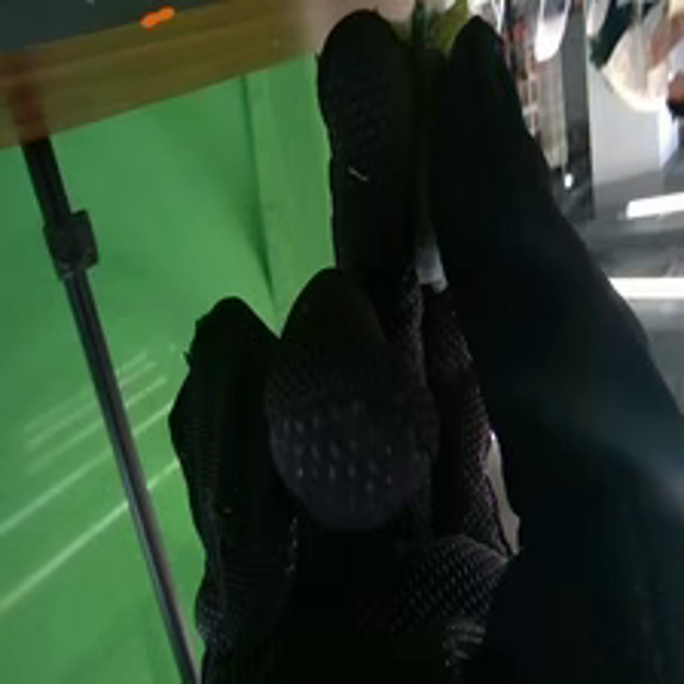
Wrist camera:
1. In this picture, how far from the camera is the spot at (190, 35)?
Maybe 27.9 centimeters.
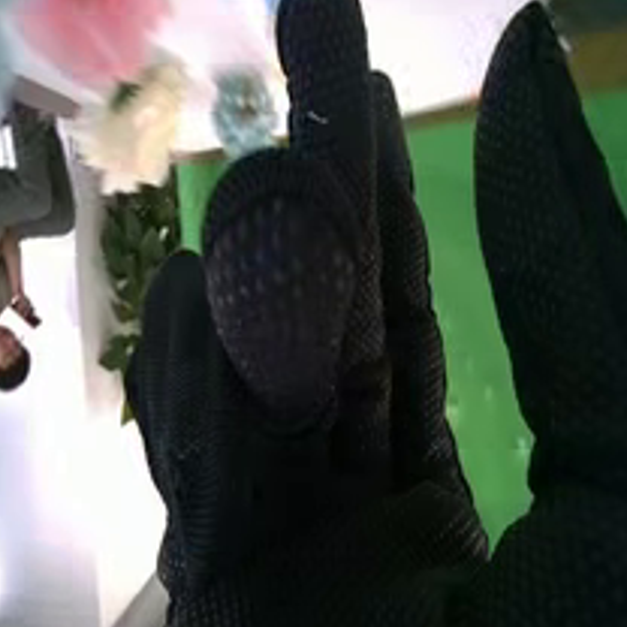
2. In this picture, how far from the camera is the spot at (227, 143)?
Maybe 22.8 centimeters.
